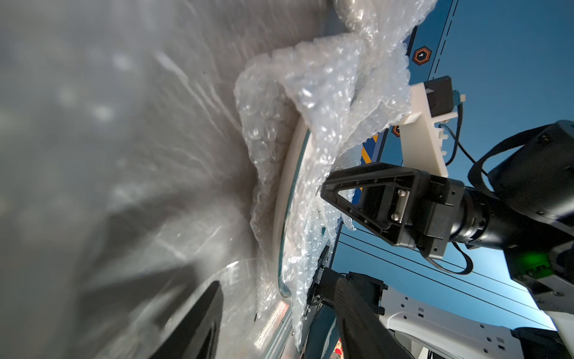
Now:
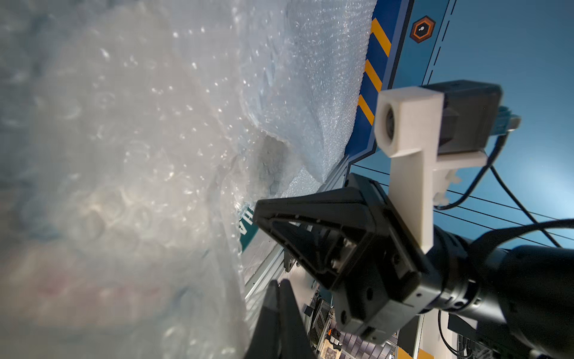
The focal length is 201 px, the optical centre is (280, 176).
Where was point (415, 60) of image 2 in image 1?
[395, 148]
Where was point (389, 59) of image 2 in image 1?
[376, 144]
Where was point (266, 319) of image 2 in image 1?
on the gripper
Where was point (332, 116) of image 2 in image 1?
hidden
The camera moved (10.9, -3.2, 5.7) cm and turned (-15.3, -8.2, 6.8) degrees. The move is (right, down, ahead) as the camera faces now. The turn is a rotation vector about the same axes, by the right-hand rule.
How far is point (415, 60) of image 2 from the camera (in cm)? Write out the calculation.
In image 1: (395, 148)
Lens distortion: small, but non-square pixels can throw off triangulation
Depth ~ 47.5 cm
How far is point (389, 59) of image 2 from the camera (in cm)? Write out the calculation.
In image 1: (376, 144)
Lens distortion: small, but non-square pixels can throw off triangulation
Depth ~ 50.0 cm
